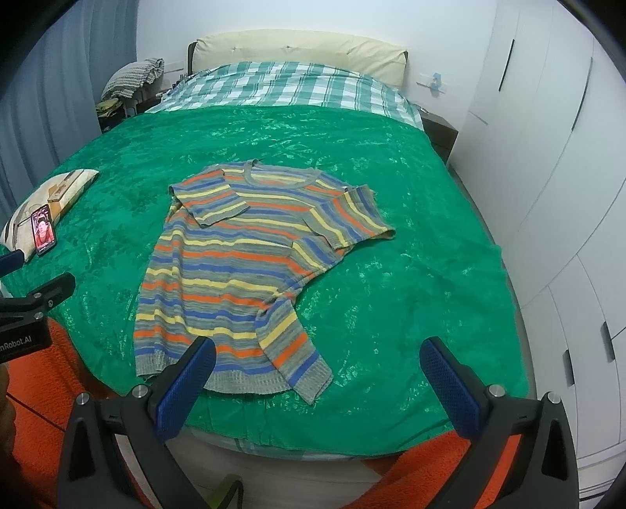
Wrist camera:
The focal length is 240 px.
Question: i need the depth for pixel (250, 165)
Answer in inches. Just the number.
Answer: 21.3

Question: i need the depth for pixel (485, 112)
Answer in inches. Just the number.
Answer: 46.3

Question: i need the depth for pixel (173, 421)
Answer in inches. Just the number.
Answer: 2.5

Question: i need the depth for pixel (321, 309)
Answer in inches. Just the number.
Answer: 13.0

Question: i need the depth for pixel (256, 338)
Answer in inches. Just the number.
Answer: 11.4

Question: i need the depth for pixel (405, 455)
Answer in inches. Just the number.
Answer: 8.7

